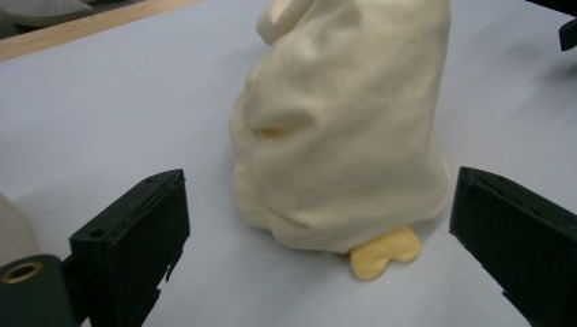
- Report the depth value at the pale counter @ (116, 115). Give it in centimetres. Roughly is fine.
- 26 cm.
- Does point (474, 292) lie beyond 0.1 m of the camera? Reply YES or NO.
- YES.
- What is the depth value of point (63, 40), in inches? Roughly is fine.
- It's about 14 in away.
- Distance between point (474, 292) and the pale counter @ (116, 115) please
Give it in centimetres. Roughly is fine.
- Just about 30 cm.
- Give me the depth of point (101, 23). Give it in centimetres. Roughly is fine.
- Roughly 39 cm from the viewpoint.
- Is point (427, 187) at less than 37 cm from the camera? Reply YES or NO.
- YES.
